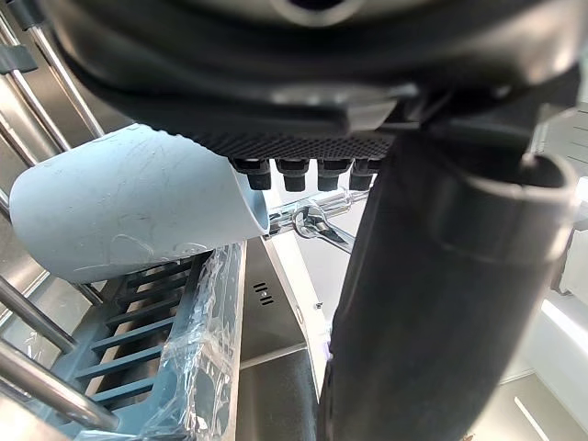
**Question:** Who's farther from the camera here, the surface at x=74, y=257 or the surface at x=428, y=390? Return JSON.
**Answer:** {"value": "surface at x=74, y=257"}

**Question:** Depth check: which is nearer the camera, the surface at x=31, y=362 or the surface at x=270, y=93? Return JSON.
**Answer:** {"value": "surface at x=270, y=93"}

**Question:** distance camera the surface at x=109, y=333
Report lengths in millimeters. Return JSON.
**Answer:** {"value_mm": 162}

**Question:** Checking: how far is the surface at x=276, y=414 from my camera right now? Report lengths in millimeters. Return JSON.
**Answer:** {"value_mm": 434}

